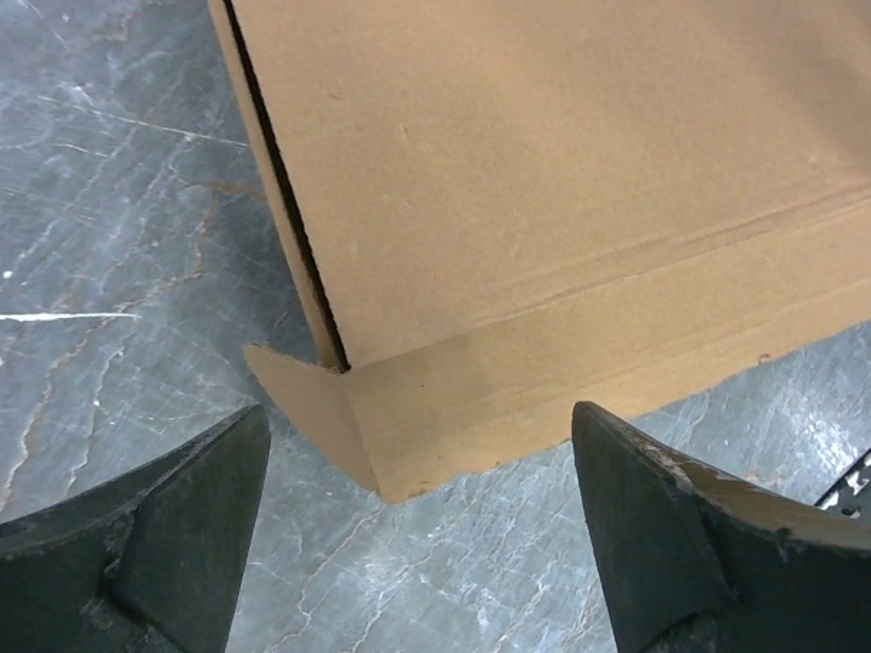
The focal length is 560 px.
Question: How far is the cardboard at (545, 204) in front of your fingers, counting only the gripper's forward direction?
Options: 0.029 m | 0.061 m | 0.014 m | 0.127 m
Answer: 0.061 m

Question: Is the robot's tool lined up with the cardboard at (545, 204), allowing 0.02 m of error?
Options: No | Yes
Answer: No

